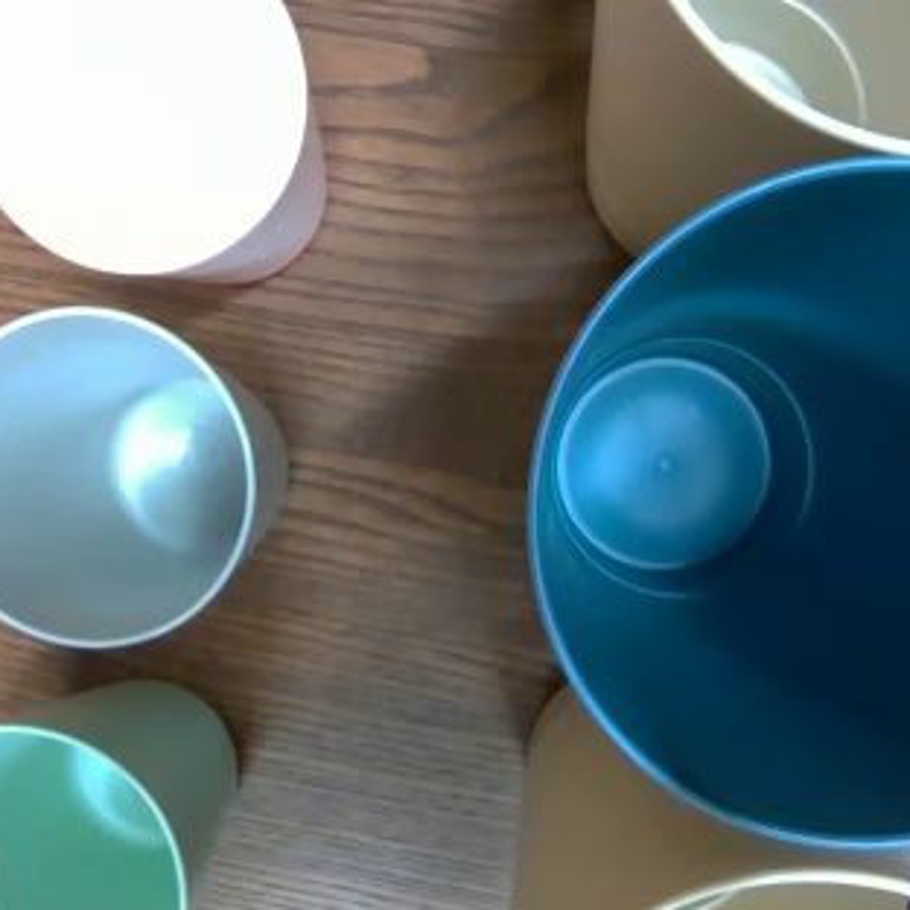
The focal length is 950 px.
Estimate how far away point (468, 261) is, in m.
0.284
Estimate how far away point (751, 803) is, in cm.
13.0
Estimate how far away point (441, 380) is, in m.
0.288
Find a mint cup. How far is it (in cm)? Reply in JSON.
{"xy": [91, 786], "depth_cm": 30.4}
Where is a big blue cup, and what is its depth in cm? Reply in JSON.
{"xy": [882, 485], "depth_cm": 21.4}
